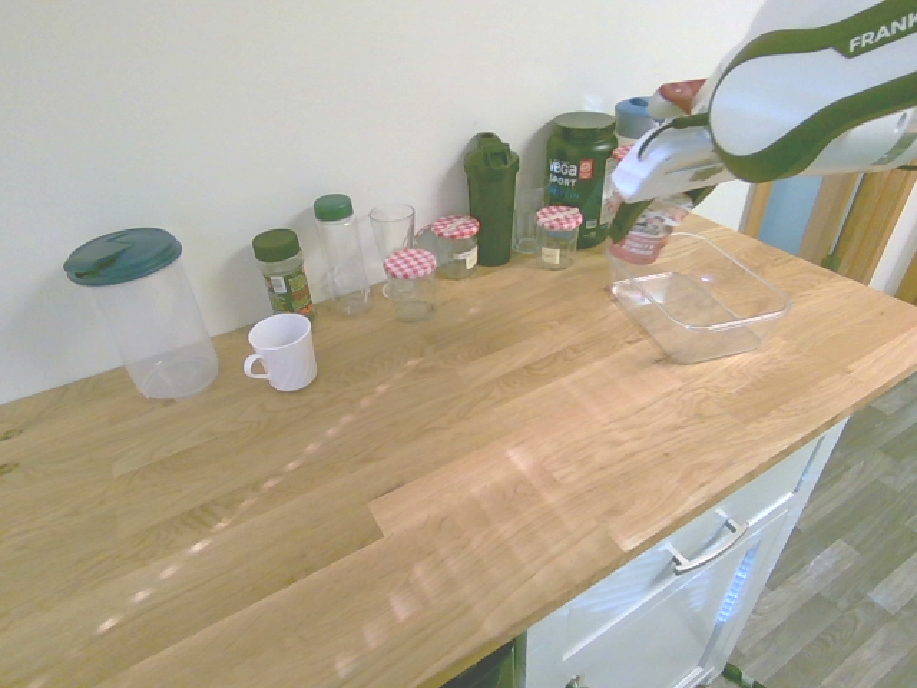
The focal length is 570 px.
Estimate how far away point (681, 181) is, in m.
0.592
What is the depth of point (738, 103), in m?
0.413
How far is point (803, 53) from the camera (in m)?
0.374
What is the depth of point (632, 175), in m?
0.581
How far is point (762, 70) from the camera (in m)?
0.396
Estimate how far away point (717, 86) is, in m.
0.540
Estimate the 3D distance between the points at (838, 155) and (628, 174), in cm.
21.1
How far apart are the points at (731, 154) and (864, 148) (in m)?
0.087
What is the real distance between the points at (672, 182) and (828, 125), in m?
0.220
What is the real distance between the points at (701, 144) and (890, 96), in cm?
20.8
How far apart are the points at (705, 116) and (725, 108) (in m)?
0.110
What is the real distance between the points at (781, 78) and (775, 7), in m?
0.143
